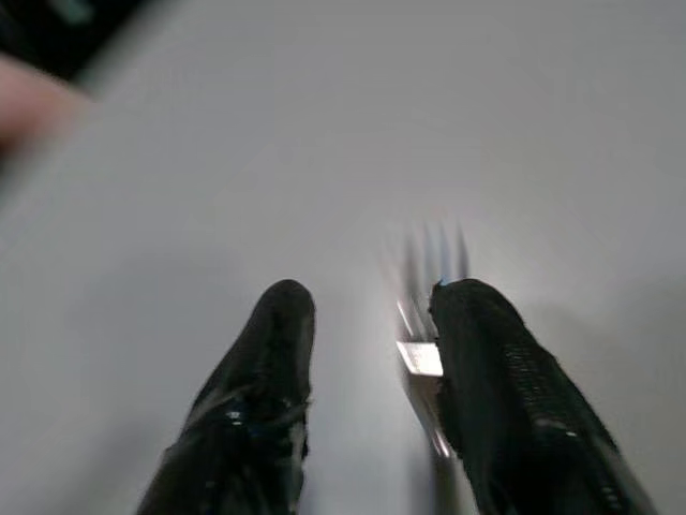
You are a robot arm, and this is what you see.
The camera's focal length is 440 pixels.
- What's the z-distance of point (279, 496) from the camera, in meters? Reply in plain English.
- From the viewpoint of this photo, point (279, 496) is 0.068 m away.
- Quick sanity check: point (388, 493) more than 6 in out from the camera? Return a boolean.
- False
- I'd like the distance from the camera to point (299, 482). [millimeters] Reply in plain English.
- Measured from the camera, point (299, 482) is 72 mm away.
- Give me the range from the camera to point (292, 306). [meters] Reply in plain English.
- Measured from the camera, point (292, 306) is 0.087 m away.
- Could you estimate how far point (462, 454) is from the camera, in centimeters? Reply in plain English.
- Point (462, 454) lies at roughly 7.9 cm from the camera.
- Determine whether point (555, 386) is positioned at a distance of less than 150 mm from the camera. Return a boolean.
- True
